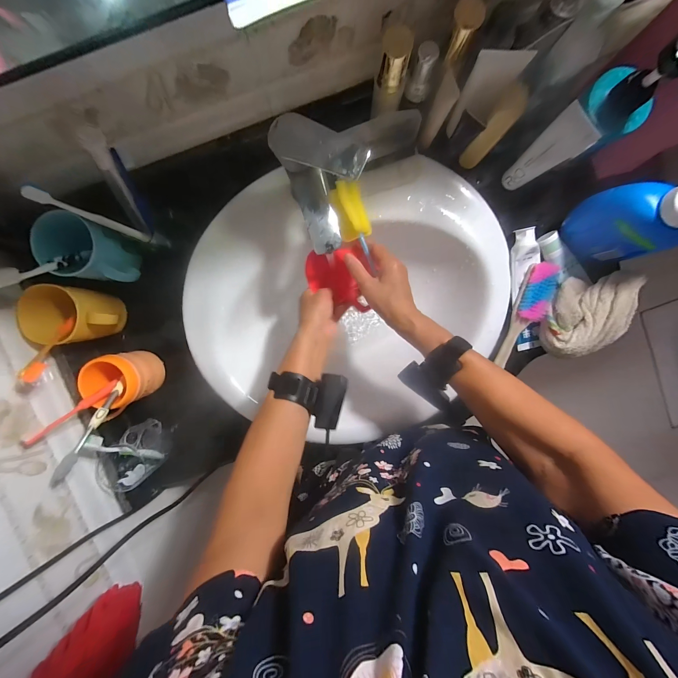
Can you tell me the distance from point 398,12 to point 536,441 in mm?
484

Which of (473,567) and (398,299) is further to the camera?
(398,299)

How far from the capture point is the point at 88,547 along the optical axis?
1.302 ft

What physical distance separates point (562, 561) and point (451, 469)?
107 mm

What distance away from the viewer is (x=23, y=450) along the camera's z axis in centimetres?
36.1

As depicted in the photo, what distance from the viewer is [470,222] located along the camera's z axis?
0.474m

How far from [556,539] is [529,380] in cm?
206.0

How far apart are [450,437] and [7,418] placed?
538 mm

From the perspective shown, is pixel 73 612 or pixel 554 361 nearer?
pixel 73 612

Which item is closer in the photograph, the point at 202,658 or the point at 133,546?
the point at 202,658

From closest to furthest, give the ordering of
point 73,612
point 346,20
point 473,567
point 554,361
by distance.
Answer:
point 473,567, point 346,20, point 73,612, point 554,361

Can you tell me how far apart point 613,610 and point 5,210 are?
2.181ft

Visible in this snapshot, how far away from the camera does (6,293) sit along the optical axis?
0.405m

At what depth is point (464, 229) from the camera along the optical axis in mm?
474

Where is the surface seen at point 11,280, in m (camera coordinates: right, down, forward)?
(-0.393, -0.070, 0.349)

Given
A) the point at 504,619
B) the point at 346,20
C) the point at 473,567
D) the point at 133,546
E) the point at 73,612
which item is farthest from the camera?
the point at 133,546

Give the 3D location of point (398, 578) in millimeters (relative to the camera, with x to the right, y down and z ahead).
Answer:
(37, 149, 181)

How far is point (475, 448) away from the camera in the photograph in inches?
11.96

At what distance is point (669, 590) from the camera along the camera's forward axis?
0.511 feet

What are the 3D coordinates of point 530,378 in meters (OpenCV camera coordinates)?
(1.256, 0.258, 1.906)

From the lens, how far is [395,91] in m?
0.367

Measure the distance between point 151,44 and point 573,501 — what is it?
0.565 m

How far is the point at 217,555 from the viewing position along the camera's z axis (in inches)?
10.03
